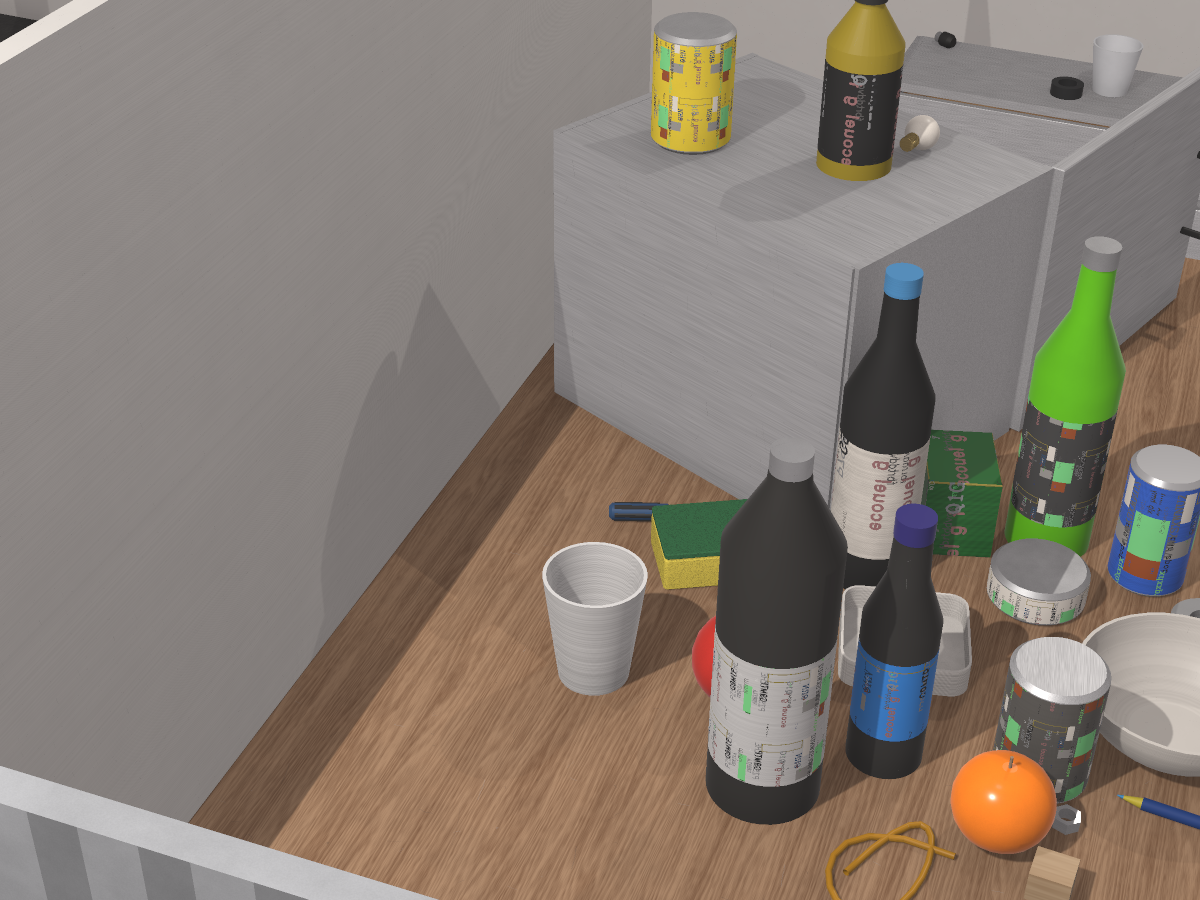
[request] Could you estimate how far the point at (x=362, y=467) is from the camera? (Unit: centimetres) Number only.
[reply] 163
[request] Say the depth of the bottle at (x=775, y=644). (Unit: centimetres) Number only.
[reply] 124
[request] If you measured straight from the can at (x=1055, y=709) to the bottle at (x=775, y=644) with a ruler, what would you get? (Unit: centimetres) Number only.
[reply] 23
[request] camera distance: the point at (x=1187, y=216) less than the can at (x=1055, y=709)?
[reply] No.
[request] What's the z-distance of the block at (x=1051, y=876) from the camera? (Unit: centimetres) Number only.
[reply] 127
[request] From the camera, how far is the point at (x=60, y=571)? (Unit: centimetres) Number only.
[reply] 120
